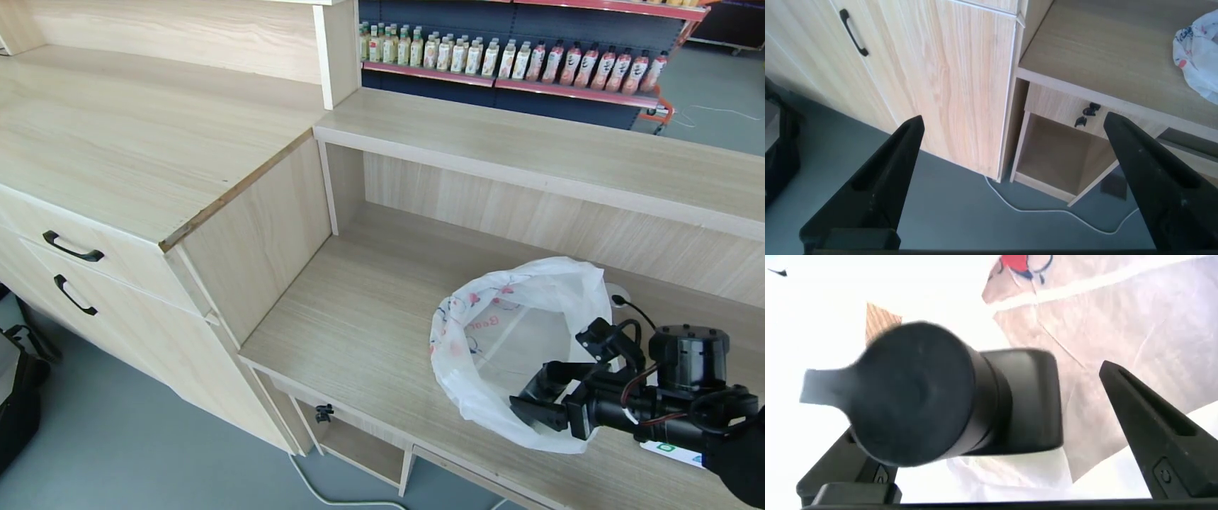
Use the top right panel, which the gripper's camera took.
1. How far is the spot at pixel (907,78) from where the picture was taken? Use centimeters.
63.4 centimetres.
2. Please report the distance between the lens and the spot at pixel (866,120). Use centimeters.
Maybe 103.2 centimetres.
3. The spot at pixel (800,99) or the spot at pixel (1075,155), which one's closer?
Closer: the spot at pixel (1075,155)
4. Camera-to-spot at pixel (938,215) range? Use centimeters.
About 100.0 centimetres.
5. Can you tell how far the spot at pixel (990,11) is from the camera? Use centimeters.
About 38.8 centimetres.
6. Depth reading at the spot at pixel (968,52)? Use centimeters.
Roughly 47.9 centimetres from the viewpoint.
